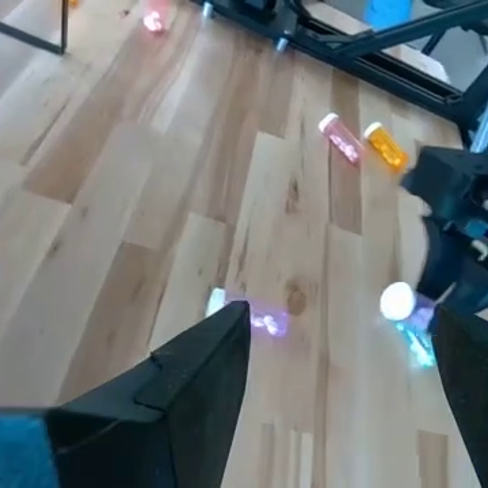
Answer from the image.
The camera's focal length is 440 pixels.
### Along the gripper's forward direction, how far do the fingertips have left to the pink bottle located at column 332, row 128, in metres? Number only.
0.449

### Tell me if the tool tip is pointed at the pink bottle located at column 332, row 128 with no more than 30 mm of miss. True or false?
true

